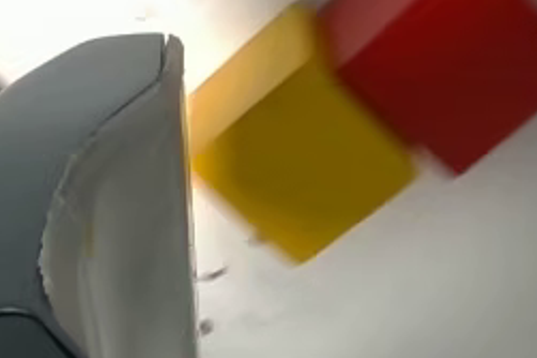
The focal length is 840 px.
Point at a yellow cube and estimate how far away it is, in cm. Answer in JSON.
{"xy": [287, 146], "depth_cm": 18.8}
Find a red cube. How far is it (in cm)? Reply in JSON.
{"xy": [439, 35], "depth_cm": 17.6}
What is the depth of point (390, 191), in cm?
19.1
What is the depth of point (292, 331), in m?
0.267
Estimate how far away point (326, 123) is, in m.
0.184
